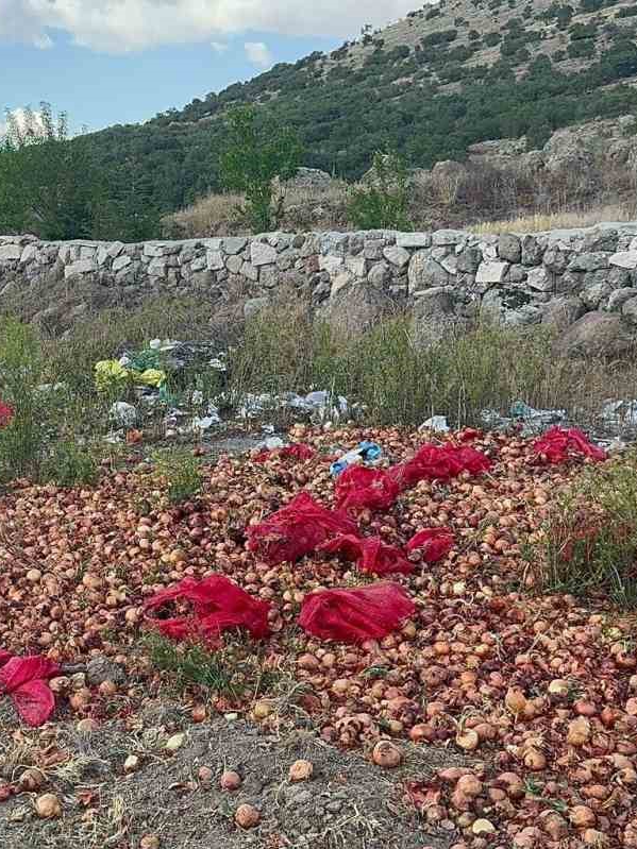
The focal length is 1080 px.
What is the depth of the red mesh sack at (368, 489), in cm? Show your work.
Endpoints: (334, 489), (401, 489)
Real size ≈ 32.5 cm
Apparent size = 401 − 334 = 67 px
Distance from the camera = focal length × real size ÷ apparent size = 1080 × 32.5 ÷ 67 = 523.9 cm
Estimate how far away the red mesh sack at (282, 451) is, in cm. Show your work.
Endpoints: (256, 450), (316, 452)
Real size ≈ 35.8 cm
Apparent size = √((316 − 256)² + (452 − 450)²) = 60 px
Distance from the camera = focal length × real size ÷ apparent size = 1080 × 35.8 ÷ 60 = 644.4 cm
